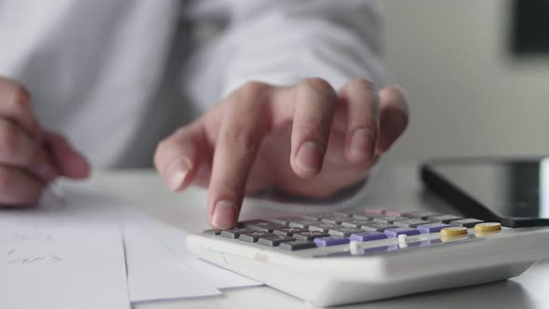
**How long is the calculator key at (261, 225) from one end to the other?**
1.8 centimetres

